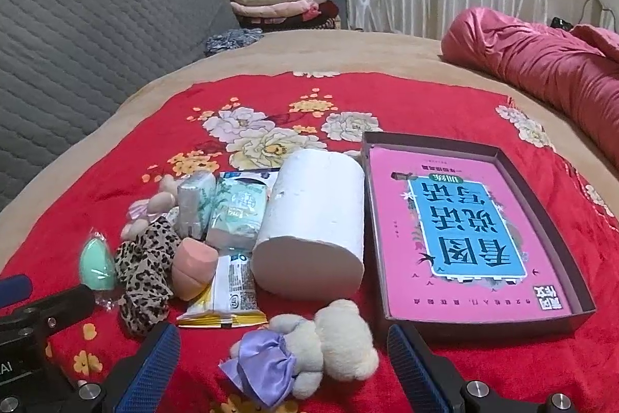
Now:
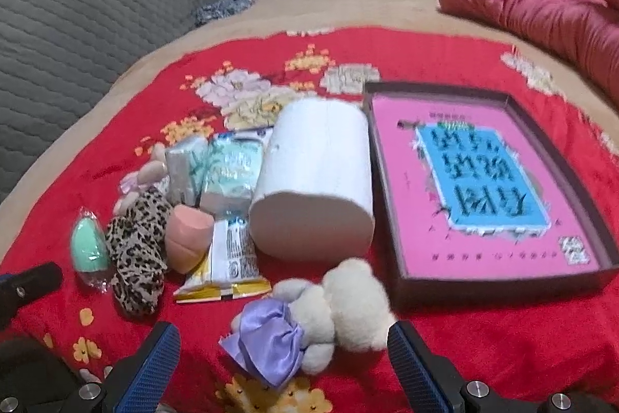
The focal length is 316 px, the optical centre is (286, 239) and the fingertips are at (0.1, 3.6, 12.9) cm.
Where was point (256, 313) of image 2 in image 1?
[254, 341]
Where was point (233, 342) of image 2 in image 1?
[232, 365]
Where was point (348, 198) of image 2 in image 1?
[342, 246]
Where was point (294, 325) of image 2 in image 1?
[288, 354]
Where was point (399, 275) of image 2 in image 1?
[383, 315]
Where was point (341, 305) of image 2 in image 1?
[330, 339]
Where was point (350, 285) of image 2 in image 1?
[339, 322]
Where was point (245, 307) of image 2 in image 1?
[244, 336]
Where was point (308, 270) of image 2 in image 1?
[303, 307]
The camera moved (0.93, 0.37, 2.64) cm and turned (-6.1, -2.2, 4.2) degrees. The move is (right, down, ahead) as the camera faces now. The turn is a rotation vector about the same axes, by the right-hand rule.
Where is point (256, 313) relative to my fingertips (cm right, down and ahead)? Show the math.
Match in image 1: (254, 341)
Lens distortion: small
With the camera's turn undone = (254, 341) rotated by (6.1, 2.2, -4.2) degrees = (273, 306)
Shift in x = 273 − 256 = 17 px
Pixels from centre = 273 − 286 = -13 px
Depth = (focal length × move right − pixels from centre × move ahead) / shift = (316 × 0.93 − (-13) × 2.64) / 17 = (293.88 − (-34.32)) / 17 = 328.2 / 17 = 19.3 cm
Right of the camera = (x − centre x) × depth / focal length = (256 − 286) × 19.3 / 316 = -1.8 cm
Down from the camera = (y − centre y) × depth / focal length = (313 − 239) × 19.3 / 316 = 4.5 cm
From the fingertips = (right, down, depth) − fingertips = (-1.8, 4.5, 19.3) − (0.1, 3.6, 12.9) = (-1.9, 0.9, 6.4) cm
Between the fingers? no
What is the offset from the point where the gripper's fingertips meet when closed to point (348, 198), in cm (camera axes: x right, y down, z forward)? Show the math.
Match in image 1: (342, 246)
Lens distortion: small
With the camera's turn undone = (342, 246) rotated by (6.1, 2.2, -4.2) degrees = (354, 208)
Shift in y = 208 − 198 = 10 px
Pixels from centre = 208 − 239 = -31 px
Depth = (focal length × move down − pixels from centre × move ahead) / shift = (316 × 0.37 − (-31) × 2.64) / 10 = (116.92 − (-81.84)) / 10 = 198.76 / 10 = 19.9 cm
Right of the camera ≈ 4.0 cm
Down from the camera ≈ -2.7 cm
From the fingertips = (right, down, depth) − fingertips = (4.0, -2.7, 19.9) − (0.1, 3.6, 12.9) = (3.9, -6.3, 7.0) cm
Between the fingers? no
